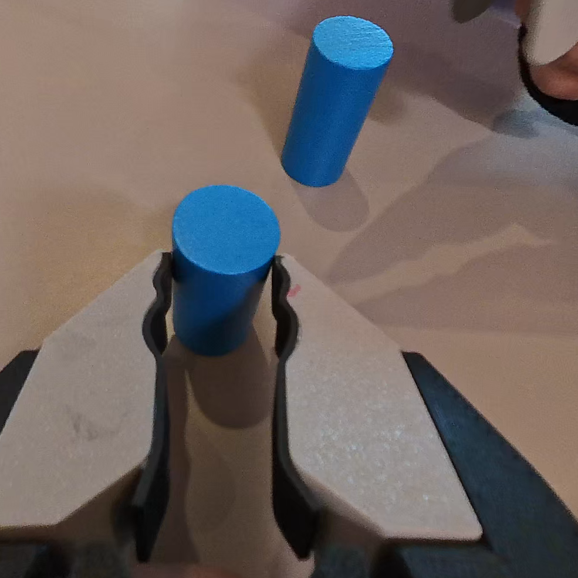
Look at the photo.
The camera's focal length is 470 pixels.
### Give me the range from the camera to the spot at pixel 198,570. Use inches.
5.5 in

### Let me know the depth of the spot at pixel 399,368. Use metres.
0.094 m

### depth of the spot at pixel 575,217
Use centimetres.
24.3 cm

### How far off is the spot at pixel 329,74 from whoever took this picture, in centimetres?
17.3 cm

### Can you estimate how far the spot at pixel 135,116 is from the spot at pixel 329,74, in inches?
3.9 in

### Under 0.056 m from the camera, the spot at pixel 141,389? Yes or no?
No

